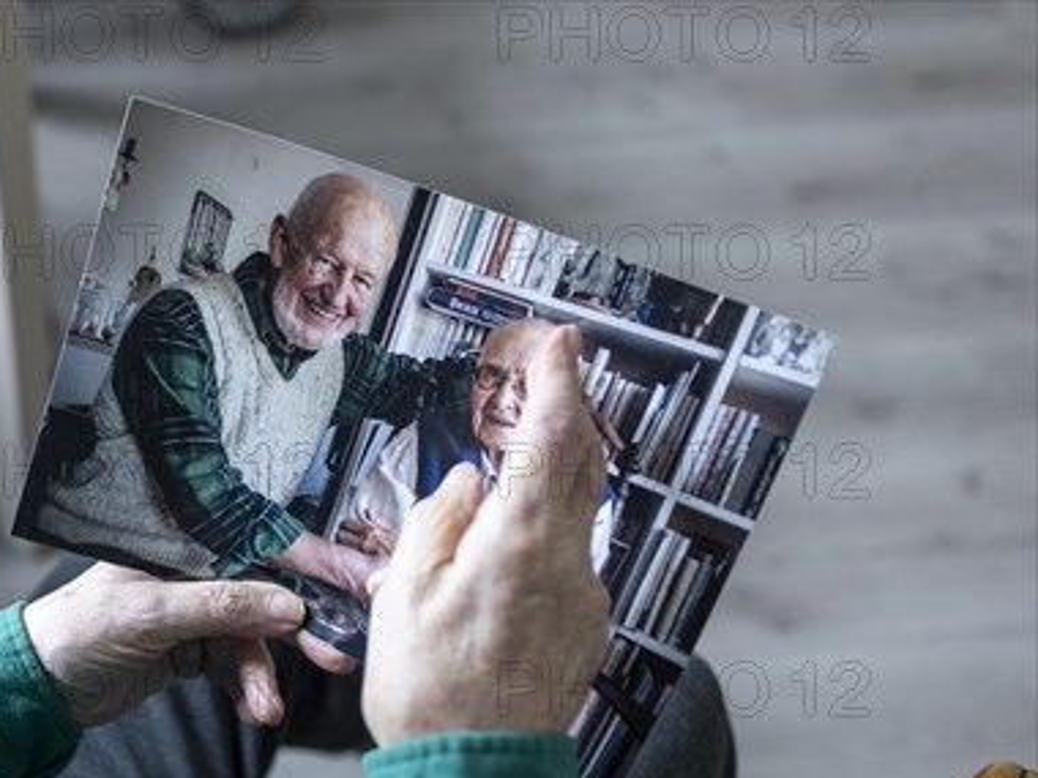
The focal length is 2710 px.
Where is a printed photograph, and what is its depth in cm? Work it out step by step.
Location: (391, 386)
Edges: (72, 312), (768, 484)
Size in the image = √((768 - 72)² + (484 - 312)²) = 717 px
Actual size ≈ 30.7 cm
Distance from the camera = focal length · actual size / size in the image = 2710 · 30.7 / 717 = 116.0 cm
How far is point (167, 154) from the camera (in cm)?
115.7
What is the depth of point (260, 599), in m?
1.17
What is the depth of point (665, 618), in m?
1.15
